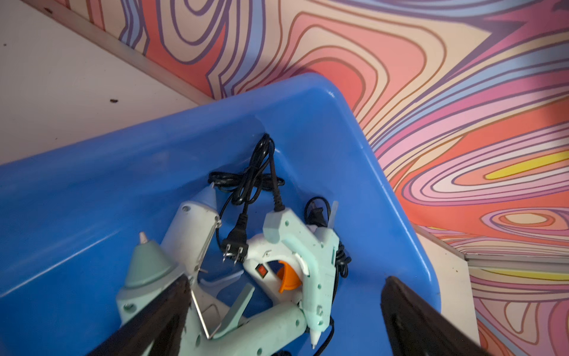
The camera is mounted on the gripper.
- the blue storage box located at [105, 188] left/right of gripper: left
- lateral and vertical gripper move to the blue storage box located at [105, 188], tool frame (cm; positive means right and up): (-11.4, 2.4)
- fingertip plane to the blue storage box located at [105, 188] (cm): 4.6
